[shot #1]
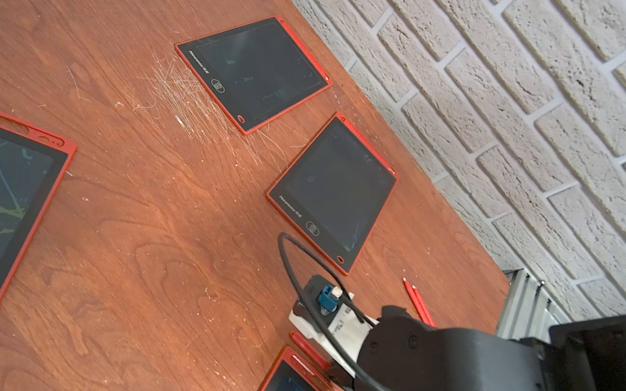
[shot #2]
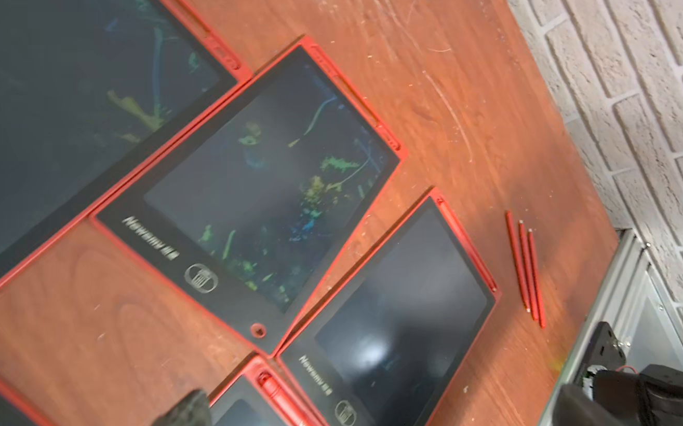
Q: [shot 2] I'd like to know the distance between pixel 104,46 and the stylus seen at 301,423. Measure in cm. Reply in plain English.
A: About 27.8 cm.
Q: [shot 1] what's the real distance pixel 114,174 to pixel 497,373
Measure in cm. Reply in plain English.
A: Estimated: 33.9 cm.
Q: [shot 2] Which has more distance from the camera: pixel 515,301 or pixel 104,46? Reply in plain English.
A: Probably pixel 515,301.
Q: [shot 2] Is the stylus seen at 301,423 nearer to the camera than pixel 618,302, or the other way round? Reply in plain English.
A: The stylus seen at 301,423 is closer.
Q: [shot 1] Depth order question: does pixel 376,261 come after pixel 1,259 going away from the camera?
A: yes
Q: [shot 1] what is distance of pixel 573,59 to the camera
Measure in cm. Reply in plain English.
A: 48.5 cm, roughly.
